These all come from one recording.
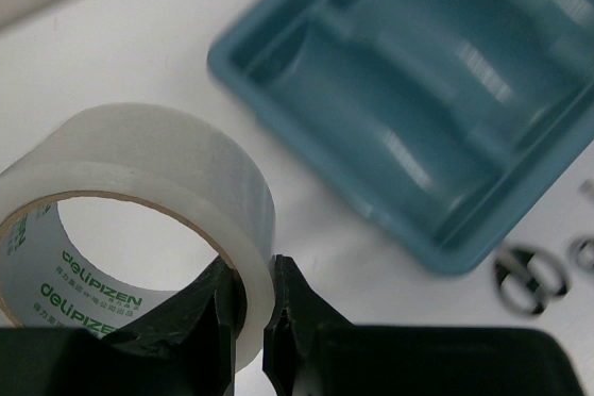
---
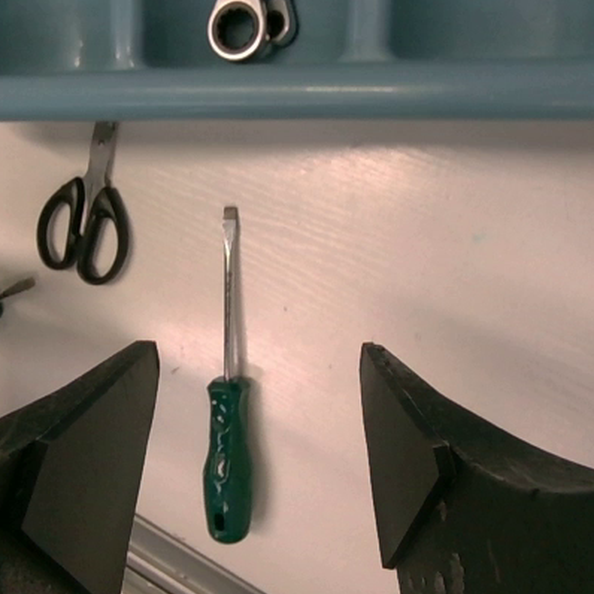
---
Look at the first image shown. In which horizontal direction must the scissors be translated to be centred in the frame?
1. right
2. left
2. left
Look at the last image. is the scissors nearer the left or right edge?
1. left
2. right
1. left
